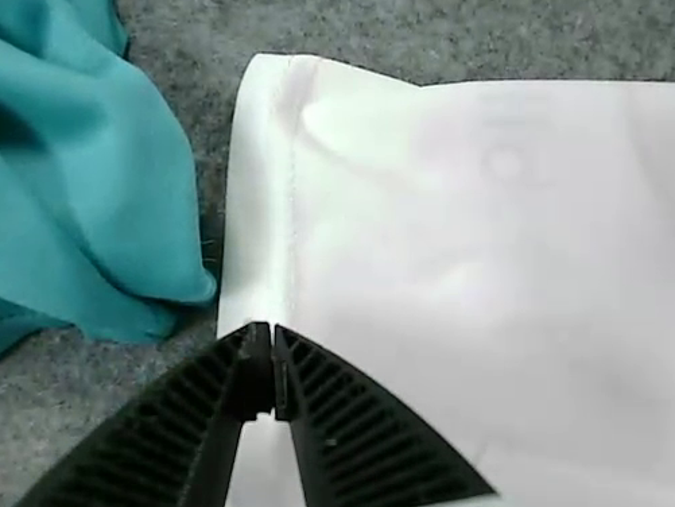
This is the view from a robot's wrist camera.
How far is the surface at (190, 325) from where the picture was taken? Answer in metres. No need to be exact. 0.16 m or so.
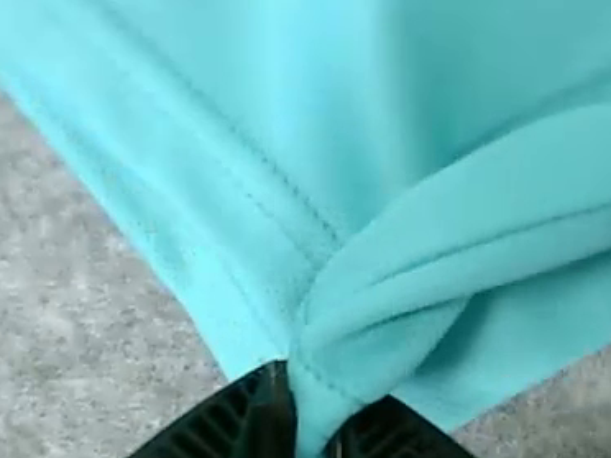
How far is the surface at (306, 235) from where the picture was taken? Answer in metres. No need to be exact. 0.13 m or so.
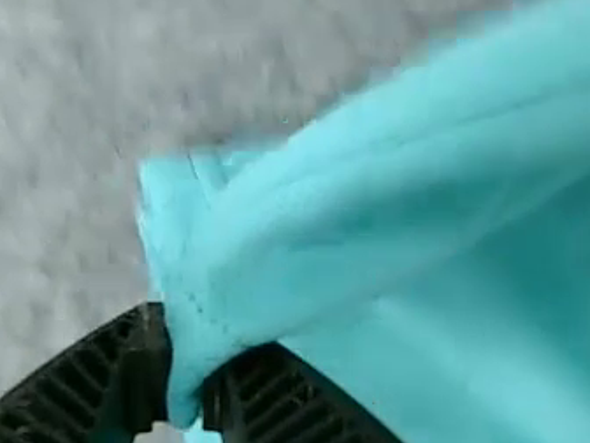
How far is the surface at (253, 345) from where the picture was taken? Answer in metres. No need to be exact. 0.12 m or so.
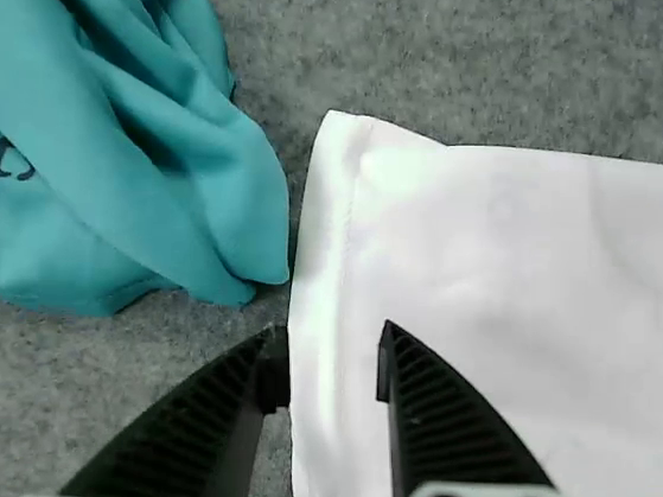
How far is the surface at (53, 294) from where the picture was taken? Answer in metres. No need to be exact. 0.17 m or so.
